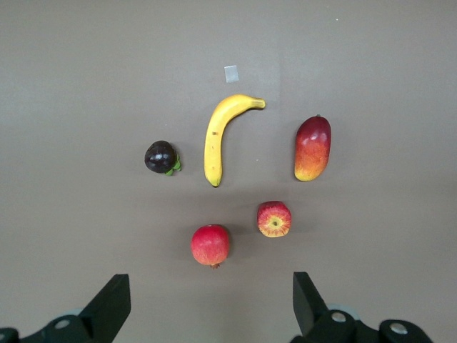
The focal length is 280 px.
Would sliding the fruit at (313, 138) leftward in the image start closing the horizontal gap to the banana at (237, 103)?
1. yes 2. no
1
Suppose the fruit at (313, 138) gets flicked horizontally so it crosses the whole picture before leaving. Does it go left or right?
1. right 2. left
2
